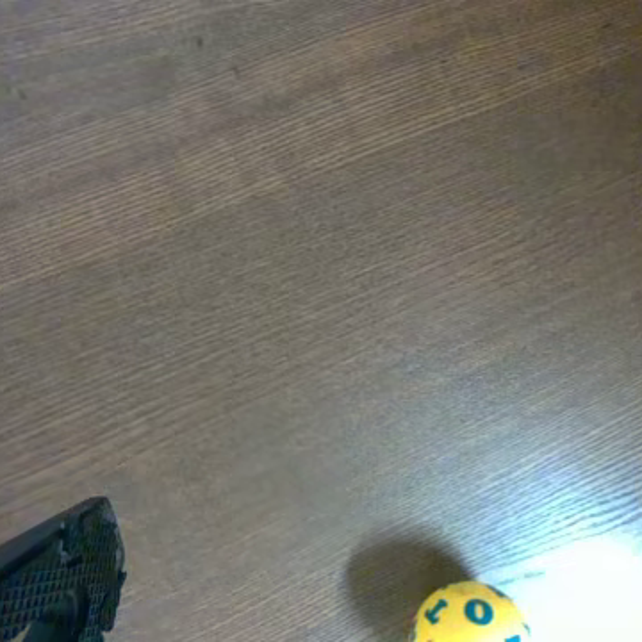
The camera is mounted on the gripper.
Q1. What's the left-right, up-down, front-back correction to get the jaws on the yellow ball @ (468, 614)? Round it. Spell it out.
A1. three centimetres right, eighteen centimetres down, thirteen centimetres forward

